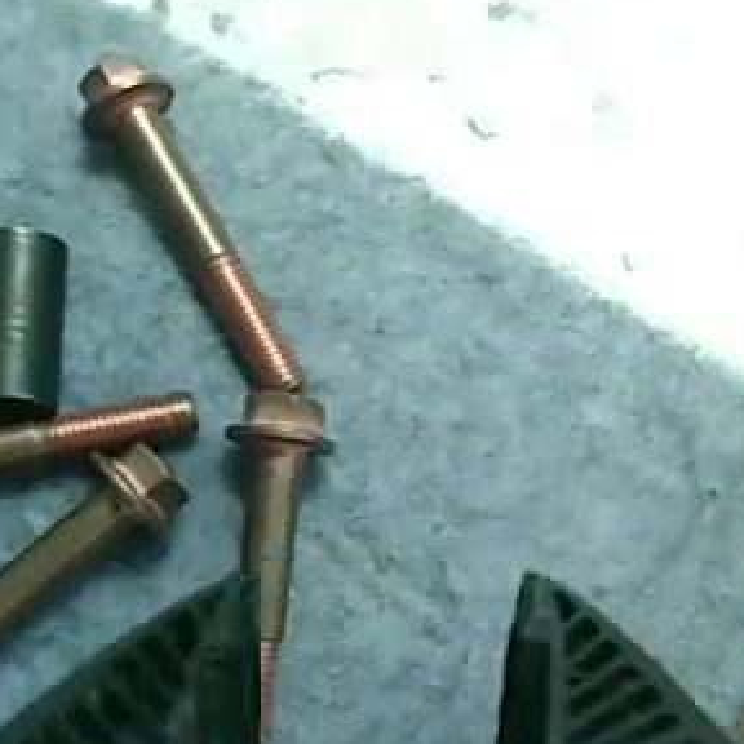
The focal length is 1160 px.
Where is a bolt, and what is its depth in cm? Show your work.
Location: (125, 96)
Edge pixels: (98, 61), (299, 365)
Apparent span = √((299 − 98)² + (365 − 61)²) = 364 px
Real span ≈ 7.2 cm
Depth = focal length × real span ÷ apparent span = 1160 × 7.2 ÷ 364 = 22.9 cm
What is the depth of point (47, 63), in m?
0.247
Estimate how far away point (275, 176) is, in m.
0.245
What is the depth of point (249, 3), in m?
0.257
